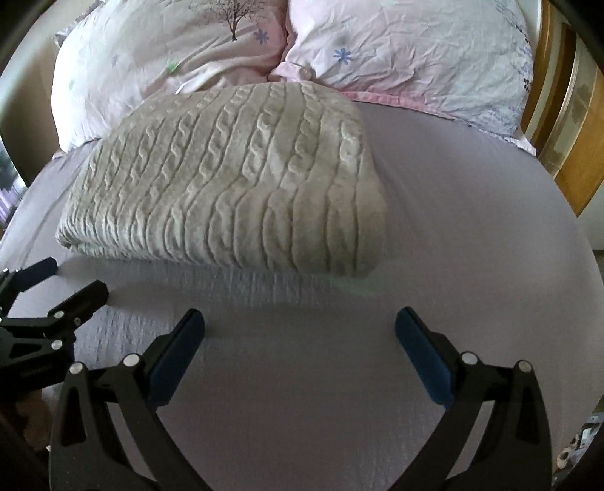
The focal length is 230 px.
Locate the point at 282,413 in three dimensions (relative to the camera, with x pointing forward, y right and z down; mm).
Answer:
(89, -7, 75)

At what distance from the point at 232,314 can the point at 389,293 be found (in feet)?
0.29

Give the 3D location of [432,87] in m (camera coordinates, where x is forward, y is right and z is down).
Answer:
(0.220, 0.187, -0.227)

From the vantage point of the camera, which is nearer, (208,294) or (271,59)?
(208,294)

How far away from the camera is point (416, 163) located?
0.19m

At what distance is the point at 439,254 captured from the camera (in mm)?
137

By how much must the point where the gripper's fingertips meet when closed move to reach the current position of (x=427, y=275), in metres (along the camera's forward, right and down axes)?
(0.000, 0.081, -0.022)

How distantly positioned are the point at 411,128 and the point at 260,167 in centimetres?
21.9

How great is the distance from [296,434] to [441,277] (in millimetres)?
124

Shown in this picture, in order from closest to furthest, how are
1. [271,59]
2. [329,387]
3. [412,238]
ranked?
[329,387] < [412,238] < [271,59]

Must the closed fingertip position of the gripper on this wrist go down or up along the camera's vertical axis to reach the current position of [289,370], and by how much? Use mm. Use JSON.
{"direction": "down", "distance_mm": 20}

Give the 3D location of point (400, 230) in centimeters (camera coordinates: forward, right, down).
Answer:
(14.8, 7.1, -1.4)

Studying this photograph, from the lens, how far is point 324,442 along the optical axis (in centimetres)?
8.0

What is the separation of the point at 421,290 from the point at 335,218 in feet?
0.24

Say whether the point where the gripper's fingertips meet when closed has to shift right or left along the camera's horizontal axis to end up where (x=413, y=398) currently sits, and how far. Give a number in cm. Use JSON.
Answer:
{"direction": "right", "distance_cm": 5.8}

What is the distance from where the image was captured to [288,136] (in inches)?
4.96

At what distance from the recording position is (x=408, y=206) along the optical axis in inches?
6.35

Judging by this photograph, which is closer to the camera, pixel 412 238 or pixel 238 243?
pixel 238 243

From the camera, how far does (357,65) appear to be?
0.22 m

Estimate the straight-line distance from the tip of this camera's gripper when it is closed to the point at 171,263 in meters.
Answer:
0.09

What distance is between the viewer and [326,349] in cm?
10.8

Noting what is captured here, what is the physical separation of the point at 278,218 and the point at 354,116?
0.10 m

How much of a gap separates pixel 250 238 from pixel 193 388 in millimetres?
82

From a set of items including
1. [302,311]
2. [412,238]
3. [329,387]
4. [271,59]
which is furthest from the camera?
[271,59]

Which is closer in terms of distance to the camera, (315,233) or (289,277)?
(315,233)

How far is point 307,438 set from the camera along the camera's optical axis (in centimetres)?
8.2

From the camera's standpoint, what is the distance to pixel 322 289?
0.415 ft
